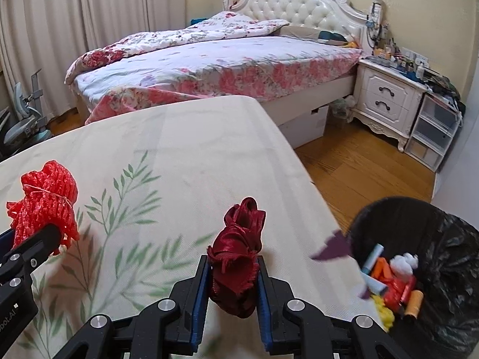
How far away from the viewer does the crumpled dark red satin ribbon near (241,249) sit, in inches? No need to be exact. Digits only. 4
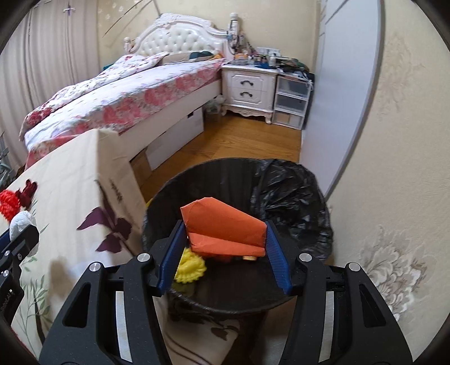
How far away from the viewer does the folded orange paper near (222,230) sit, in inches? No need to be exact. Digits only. 4
